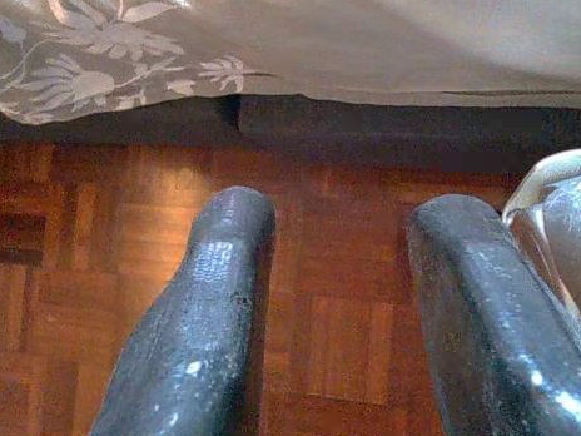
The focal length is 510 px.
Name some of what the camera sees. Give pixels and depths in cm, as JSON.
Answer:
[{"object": "parquet floor", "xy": [51, 268], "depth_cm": 81.9}]

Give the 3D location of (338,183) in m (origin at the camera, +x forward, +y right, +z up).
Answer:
(0.694, 0.066, 0.048)

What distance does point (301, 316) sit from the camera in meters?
0.708

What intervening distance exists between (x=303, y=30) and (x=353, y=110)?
5.31 inches

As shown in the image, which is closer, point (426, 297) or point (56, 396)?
point (426, 297)

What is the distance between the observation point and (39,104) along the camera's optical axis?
1.523ft

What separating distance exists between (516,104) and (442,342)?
0.368 m

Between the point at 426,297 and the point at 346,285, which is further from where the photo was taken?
the point at 346,285

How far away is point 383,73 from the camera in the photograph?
36.4 cm

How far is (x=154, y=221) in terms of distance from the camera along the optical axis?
774 mm

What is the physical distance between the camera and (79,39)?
36.6 cm

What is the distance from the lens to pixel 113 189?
794mm

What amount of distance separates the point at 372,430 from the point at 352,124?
44.0 cm

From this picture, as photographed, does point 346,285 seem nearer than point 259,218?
No

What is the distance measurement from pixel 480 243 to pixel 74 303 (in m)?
0.829

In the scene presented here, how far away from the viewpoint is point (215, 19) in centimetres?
31.3

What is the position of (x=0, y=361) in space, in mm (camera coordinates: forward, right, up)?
(839, -463, -229)

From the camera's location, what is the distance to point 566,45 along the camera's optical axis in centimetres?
29.6
